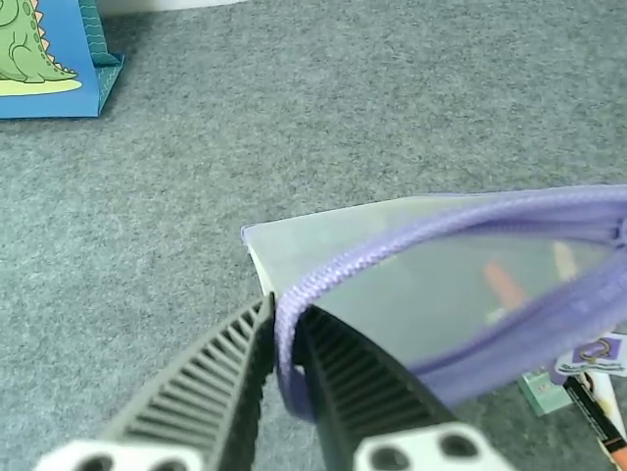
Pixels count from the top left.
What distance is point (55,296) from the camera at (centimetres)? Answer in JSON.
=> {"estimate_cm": 32}
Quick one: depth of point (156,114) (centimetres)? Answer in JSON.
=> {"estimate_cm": 39}
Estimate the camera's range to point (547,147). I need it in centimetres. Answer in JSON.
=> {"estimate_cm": 33}
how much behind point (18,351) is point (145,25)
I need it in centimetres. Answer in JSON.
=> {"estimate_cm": 16}
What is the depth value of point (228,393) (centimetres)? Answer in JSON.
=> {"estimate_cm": 9}
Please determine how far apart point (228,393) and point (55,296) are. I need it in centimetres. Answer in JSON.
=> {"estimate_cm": 28}
